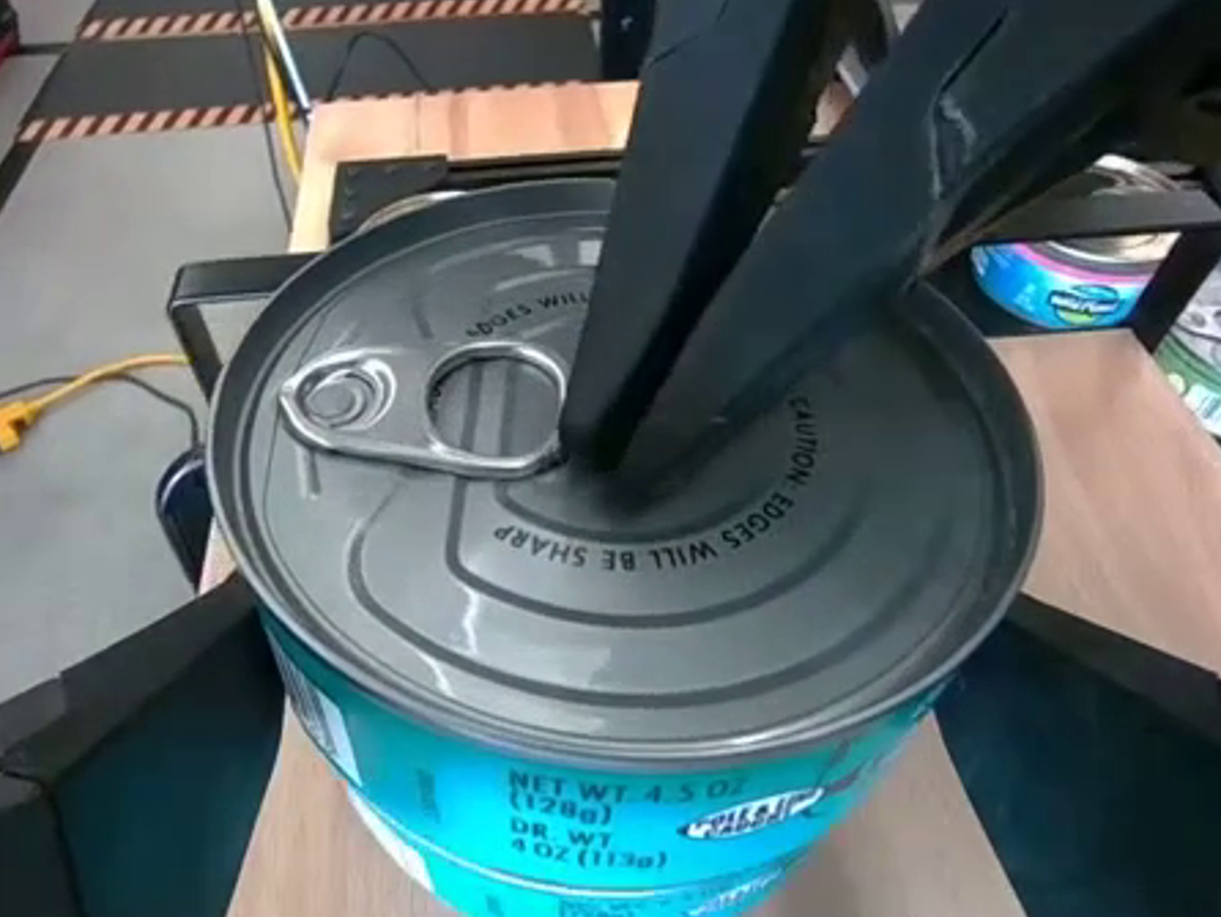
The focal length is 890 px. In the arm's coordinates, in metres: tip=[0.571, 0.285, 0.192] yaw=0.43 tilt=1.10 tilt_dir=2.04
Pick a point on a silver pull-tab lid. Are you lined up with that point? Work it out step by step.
Silver pull-tab lid: at (633, 499)
Going straight down, the gripper lands at: (612, 604)
Offset right in the image ~ 0.002 m
Offset up in the image ~ -0.008 m, ignoring height (the point only appears above the landing spot because of the viewpoint)
Image right, in the arm's axes = (cos(yaw), sin(yaw)) = (cos(0.43), sin(0.43)) = (0.909, 0.417)
Image up, in the arm's axes = (-sin(yaw), cos(yaw)) = (-0.417, 0.909)
Move = offset right * image right + offset up * image up = 0.002 * (0.909, 0.417) + (-0.008) * (-0.417, 0.909) = (0.005, -0.006) m
Goal = tip + move = (0.571, 0.285) + (0.005, -0.006) = (0.576, 0.279) m
Distance to move = sqrt(0.005**2 + (-0.006)**2) = 0.008 m
Lined up (within 0.02 m)? 0.008 < 0.02, so yes
